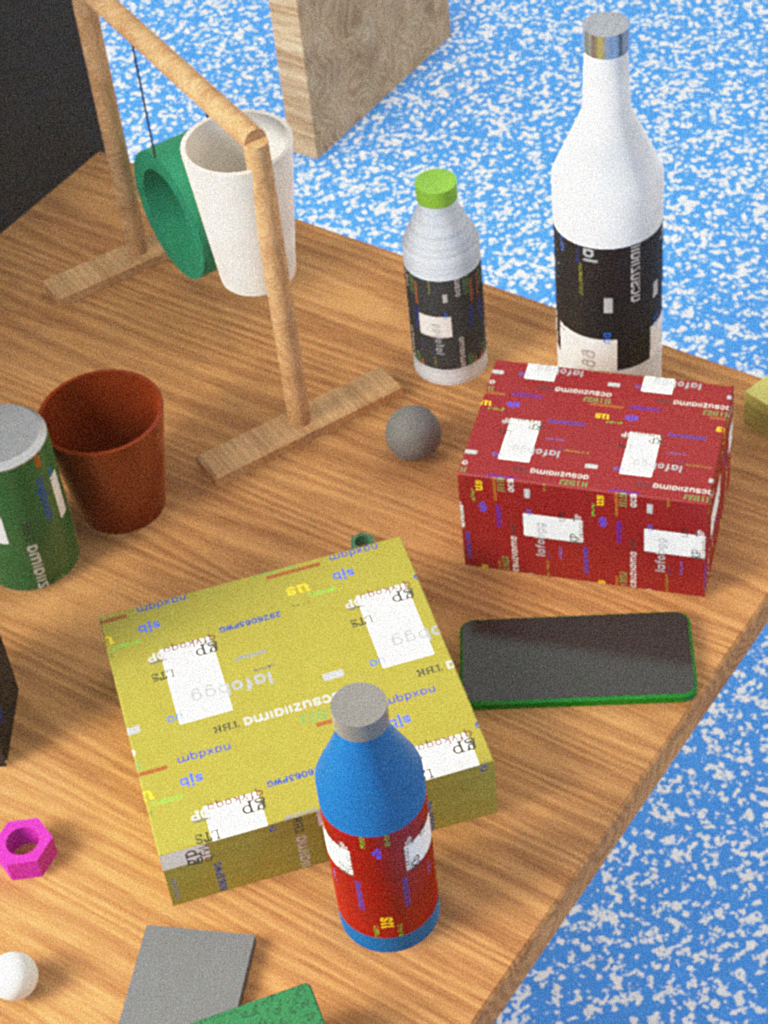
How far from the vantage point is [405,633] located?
4.165 feet

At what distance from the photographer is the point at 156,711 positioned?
1.24 meters

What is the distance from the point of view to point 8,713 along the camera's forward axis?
4.270ft

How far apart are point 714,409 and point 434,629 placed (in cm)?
24.4

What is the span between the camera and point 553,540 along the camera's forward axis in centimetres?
133.7

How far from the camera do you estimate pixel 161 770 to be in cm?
121.0

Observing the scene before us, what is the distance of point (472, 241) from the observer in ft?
4.71

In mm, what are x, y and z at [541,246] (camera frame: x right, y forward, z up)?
(230, 2940, 387)

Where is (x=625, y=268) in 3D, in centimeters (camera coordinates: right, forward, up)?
(16.5, 138.0, 16.7)

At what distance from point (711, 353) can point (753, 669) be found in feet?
1.84

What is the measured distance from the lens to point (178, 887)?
1.19 meters

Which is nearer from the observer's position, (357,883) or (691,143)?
(357,883)

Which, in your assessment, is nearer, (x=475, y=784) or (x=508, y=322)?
(x=475, y=784)

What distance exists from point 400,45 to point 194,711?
7.127 feet

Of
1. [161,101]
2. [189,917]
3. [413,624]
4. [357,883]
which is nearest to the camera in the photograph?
[357,883]

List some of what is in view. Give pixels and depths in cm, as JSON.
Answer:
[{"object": "box", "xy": [265, 712], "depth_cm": 123.4}, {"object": "bottle", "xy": [377, 825], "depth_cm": 108.0}]

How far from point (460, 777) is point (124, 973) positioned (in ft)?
0.74

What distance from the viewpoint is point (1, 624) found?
1377mm
